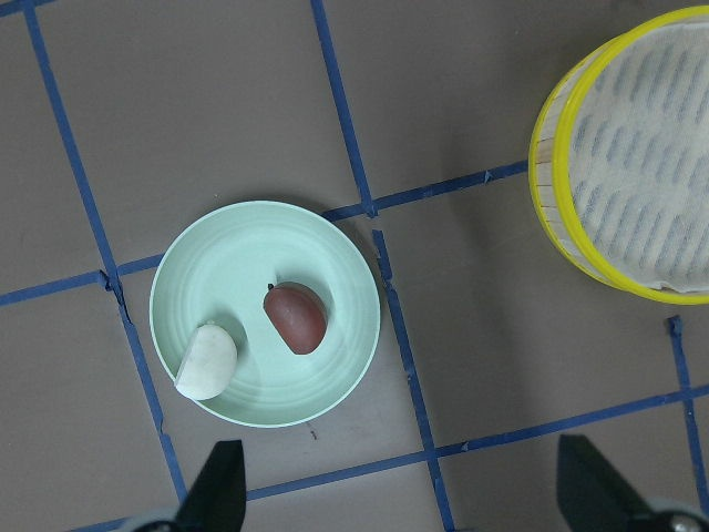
Q1. Point (307, 134) closer than 31 in to the lens?
A1. yes

Q2. How far back from the lens is point (193, 401)? I need it in inches. Tell me briefly.
A2. It's roughly 19.0 in from the lens.

Q3. how far away is point (117, 236) from the camera in this shot
I need it in inches. Tell me briefly.
A3. Around 18.2 in.

Q4. From the camera's viewpoint, is point (52, 410) closer in than point (587, 442)?
A4. no

Q5. What's the range from the camera to point (604, 488)? I need it in inches. Tell me briefly.
A5. Around 4.7 in.

